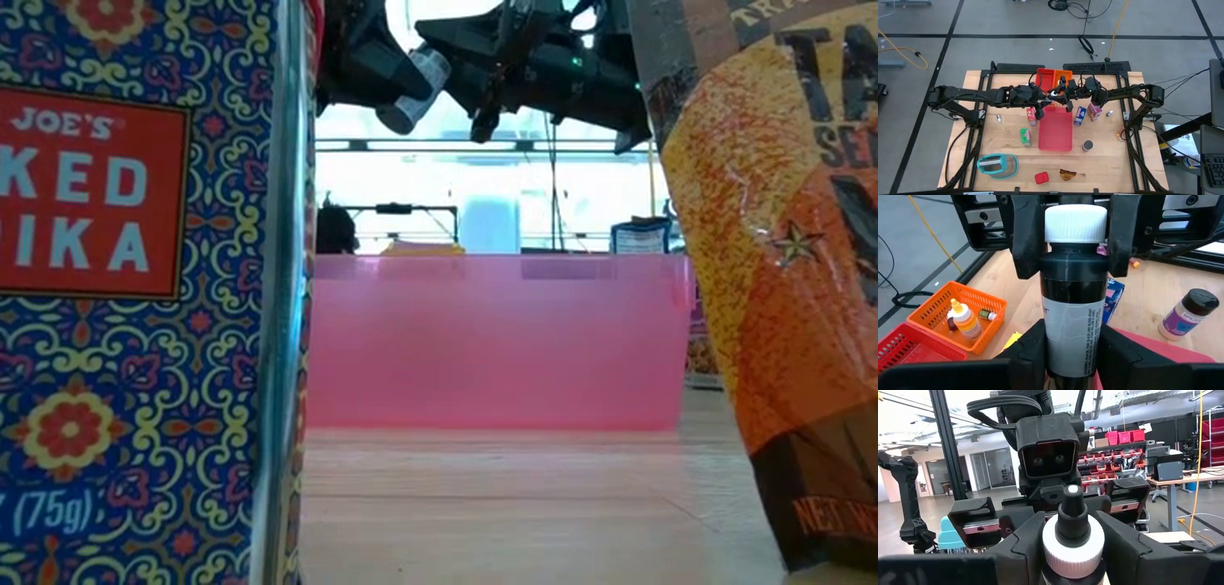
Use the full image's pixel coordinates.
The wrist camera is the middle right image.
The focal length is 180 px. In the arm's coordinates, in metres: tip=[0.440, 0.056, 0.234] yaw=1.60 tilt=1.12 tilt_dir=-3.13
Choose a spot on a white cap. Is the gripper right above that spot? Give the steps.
White cap: pixel (1075, 223)
Going straight down, the gripper lands at: (1068, 325)
Error right in the image ≈ -0.004 m
Error up in the image ≈ 0.003 m
Image right, in the arm's axes = (cos(yaw), sin(yaw)) = (cos(1.60), sin(1.60)) = (-0.029, 1.000)
Image up, in the arm's axes = (-sin(yaw), cos(yaw)) = (-1.000, -0.029)
Move = error right × image right + error up × image up = -0.004 × (-0.029, 1.000) + 0.003 × (-1.000, -0.029) = (-0.003, -0.004) m
New position = tip + move = (0.440, 0.056) + (-0.003, -0.004) = (0.437, 0.052) m
Length of the move = √((-0.003)² + (-0.004)²) = 0.005 m
Lined up (within 0.02 m)? 0.005 < 0.02, so yes
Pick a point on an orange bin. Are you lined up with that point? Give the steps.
Orange bin: pixel (937, 305)
Going straight down, the gripper lands at: (1068, 325)
Error right in the image ≈ -0.243 m
Error up in the image ≈ 0.172 m
Image right, in the arm's axes = (cos(yaw), sin(yaw)) = (cos(1.60), sin(1.60)) = (-0.029, 1.000)
Image up, in the arm's axes = (-sin(yaw), cos(yaw)) = (-1.000, -0.029)
Move = error right × image right + error up × image up = -0.243 × (-0.029, 1.000) + 0.172 × (-1.000, -0.029) = (-0.165, -0.248) m
New position = tip + move = (0.440, 0.056) + (-0.165, -0.248) = (0.275, -0.192) m
Length of the move = √((-0.165)² + (-0.248)²) = 0.298 m
Lined up (within 0.02 m)? 0.298 ≥ 0.02, so no
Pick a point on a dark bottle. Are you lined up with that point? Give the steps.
Dark bottle: pixel (1073, 303)
Going straight down, the gripper lands at: (1068, 325)
Error right in the image ≈ -0.002 m
Error up in the image ≈ -0.015 m (measured in the arm's xy plane; from this camera angle, the point appears above the landing spot)
Image right, in the arm's axes = (cos(yaw), sin(yaw)) = (cos(1.60), sin(1.60)) = (-0.029, 1.000)
Image up, in the arm's axes = (-sin(yaw), cos(yaw)) = (-1.000, -0.029)
Move = error right × image right + error up × image up = -0.002 × (-0.029, 1.000) + (-0.015) × (-1.000, -0.029) = (0.015, -0.002) m
New position = tip + move = (0.440, 0.056) + (0.015, -0.002) = (0.455, 0.054) m
Length of the move = √(0.015² + (-0.002)²) = 0.015 m
Lined up (within 0.02 m)? 0.015 < 0.02, so yes
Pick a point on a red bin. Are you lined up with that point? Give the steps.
Red bin: pixel (910, 352)
Going straight down, the gripper lands at: (1068, 325)
Error right in the image ≈ -0.273 m
Error up in the image ≈ 0.088 m (measured in the arm's xy plane; from this camera angle, the point appears below the landing spot)
Image right, in the arm's axes = (cos(yaw), sin(yaw)) = (cos(1.60), sin(1.60)) = (-0.029, 1.000)
Image up, in the arm's axes = (-sin(yaw), cos(yaw)) = (-1.000, -0.029)
Move = error right × image right + error up × image up = -0.273 × (-0.029, 1.000) + 0.088 × (-1.000, -0.029) = (-0.080, -0.276) m
New position = tip + move = (0.440, 0.056) + (-0.080, -0.276) = (0.360, -0.220) m
Length of the move = √((-0.080)² + (-0.276)²) = 0.287 m
Lined up (within 0.02 m)? 0.287 ≥ 0.02, so no
